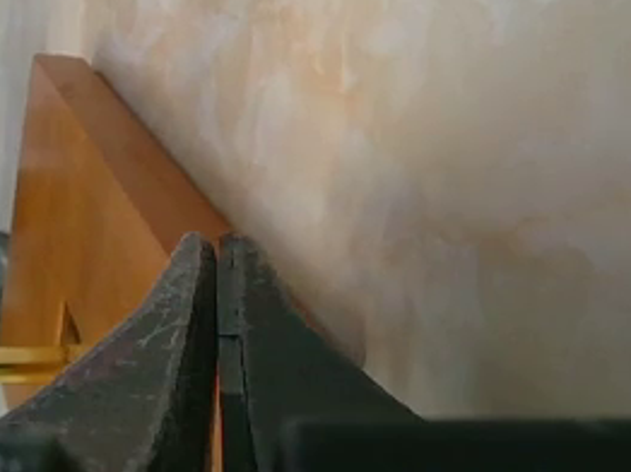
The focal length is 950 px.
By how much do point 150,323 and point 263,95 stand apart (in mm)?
96

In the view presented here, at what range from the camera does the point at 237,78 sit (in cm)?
20.5

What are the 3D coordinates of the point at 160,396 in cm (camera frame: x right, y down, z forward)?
(-1.4, 1.4, 8.6)

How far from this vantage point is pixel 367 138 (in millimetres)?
156

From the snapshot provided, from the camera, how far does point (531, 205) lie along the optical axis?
12.0 centimetres

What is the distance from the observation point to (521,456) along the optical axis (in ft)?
0.116

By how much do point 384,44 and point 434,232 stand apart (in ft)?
0.110

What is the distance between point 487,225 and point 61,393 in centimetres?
6.3

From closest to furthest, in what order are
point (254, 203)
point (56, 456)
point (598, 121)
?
point (56, 456)
point (598, 121)
point (254, 203)

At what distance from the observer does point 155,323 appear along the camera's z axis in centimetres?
10.5

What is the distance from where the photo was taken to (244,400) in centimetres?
8.6

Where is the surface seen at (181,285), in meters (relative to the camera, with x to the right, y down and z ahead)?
(-0.017, 0.006, 0.119)

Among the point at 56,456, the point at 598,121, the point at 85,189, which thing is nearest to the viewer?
the point at 56,456

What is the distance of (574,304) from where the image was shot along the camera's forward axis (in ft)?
0.372

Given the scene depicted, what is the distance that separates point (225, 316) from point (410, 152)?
0.154 ft

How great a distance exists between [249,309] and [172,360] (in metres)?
0.017

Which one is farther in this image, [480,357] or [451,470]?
[480,357]

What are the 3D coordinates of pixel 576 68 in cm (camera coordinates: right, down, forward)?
(3.1, -2.0, 11.2)

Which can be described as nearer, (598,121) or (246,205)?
(598,121)

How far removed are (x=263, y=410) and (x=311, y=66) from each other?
0.103 meters

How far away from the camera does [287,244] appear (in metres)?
0.181

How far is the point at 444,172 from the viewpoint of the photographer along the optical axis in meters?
0.136

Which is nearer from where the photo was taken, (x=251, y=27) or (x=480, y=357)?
(x=480, y=357)
